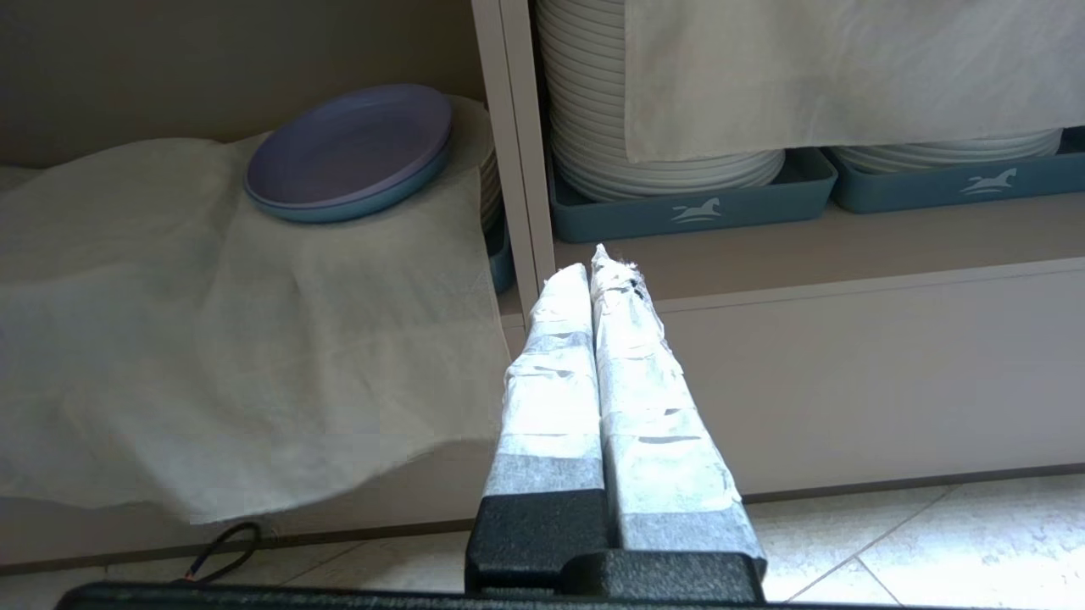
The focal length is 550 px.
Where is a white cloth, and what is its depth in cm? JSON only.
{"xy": [250, 354], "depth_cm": 46.0}
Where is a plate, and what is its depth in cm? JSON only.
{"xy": [367, 138], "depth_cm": 52.9}
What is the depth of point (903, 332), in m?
0.49
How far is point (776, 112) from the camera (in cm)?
44.3
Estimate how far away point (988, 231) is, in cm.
47.6
